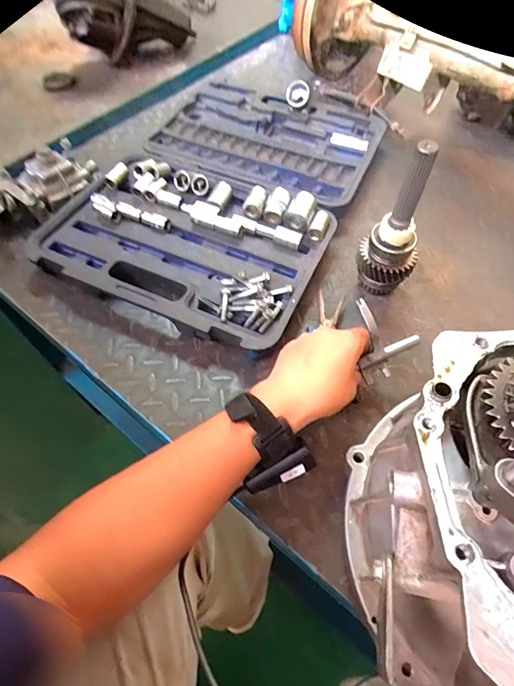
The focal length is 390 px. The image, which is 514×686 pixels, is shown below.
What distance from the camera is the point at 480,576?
0.205m

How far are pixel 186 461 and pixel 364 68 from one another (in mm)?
859

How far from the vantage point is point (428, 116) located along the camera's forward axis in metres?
0.737

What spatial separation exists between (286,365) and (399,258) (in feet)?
0.738

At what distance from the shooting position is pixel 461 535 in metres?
0.215

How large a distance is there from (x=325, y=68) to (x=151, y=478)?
0.818 m

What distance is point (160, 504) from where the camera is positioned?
303 mm

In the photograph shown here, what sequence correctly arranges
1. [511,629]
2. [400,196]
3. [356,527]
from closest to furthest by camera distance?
1. [511,629]
2. [356,527]
3. [400,196]

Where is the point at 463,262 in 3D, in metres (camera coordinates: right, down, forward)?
(0.310, -0.121, 0.581)

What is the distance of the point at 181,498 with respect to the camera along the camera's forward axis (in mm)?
308

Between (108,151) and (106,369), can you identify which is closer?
(106,369)

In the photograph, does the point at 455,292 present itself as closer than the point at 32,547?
No

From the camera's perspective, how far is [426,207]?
0.654 m

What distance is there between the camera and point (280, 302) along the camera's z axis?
49.0 cm

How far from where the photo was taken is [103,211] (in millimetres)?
546

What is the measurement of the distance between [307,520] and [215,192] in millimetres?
452

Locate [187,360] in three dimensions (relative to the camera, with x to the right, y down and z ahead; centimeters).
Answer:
(-8.7, 2.1, 48.7)

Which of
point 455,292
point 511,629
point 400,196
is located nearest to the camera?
point 511,629

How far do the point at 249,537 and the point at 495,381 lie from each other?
1.546ft

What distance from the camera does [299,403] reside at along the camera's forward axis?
0.339 metres

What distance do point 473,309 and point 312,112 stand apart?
0.440 metres

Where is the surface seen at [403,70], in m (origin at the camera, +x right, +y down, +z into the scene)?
(0.254, -0.472, 0.674)

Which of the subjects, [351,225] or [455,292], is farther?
[351,225]
